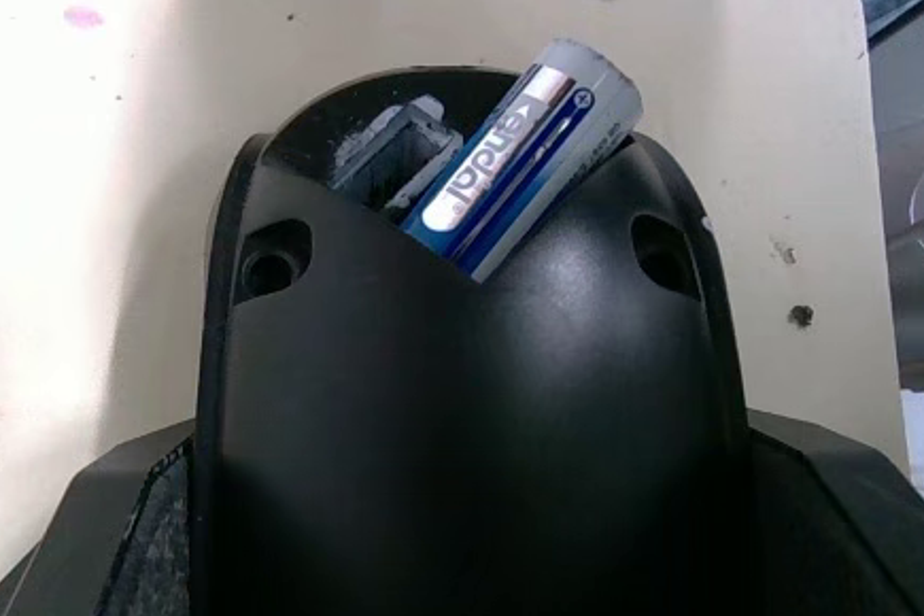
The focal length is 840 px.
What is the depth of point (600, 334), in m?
0.084
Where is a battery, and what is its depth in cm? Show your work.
Pixel: (574, 107)
Endpoints: (443, 256), (609, 65)
Apparent span = √((609 - 443)² + (256 - 65)²) = 253 px
True span ≈ 2.7 cm
Depth = focal length × true span / apparent span = 840 × 2.7 / 253 = 9.0 cm
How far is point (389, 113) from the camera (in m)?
0.095
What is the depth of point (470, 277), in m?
0.084
